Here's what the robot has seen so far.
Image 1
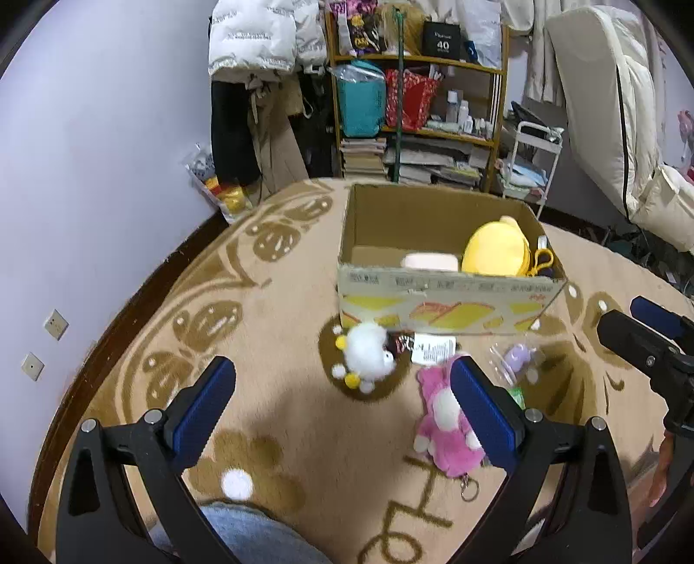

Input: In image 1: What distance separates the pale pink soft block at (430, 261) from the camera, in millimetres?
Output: Approximately 302 mm
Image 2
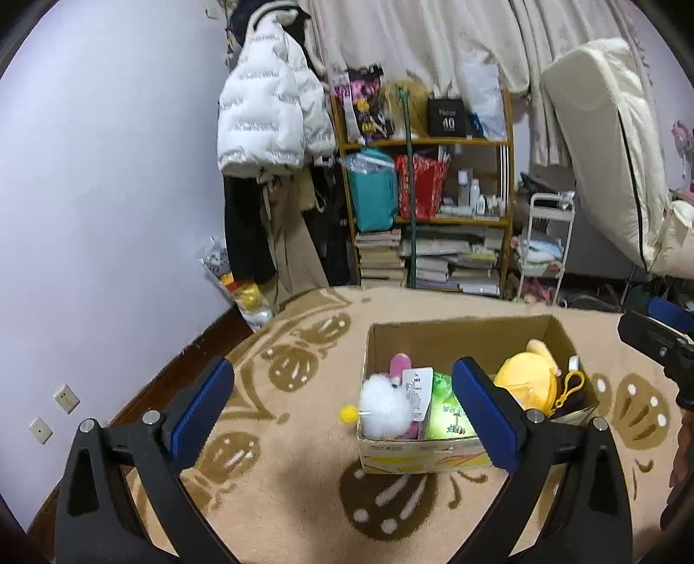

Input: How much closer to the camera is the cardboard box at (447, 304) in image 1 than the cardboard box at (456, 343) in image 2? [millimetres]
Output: 51 mm
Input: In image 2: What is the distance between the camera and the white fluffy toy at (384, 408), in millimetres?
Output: Approximately 203 mm
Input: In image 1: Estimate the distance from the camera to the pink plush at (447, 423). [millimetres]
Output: Approximately 198 mm
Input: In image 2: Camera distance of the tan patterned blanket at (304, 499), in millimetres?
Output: Approximately 223 mm
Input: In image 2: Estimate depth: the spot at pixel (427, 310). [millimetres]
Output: Approximately 512 mm
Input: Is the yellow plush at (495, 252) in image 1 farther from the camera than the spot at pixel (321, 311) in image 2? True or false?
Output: False
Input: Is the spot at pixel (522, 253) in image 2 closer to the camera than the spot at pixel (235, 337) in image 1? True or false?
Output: False
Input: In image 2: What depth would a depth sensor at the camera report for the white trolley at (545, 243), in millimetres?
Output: Approximately 841 mm
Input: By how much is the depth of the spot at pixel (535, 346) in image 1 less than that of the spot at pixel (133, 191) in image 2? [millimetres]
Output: 471 mm
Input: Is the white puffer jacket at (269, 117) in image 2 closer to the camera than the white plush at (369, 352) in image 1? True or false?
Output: False
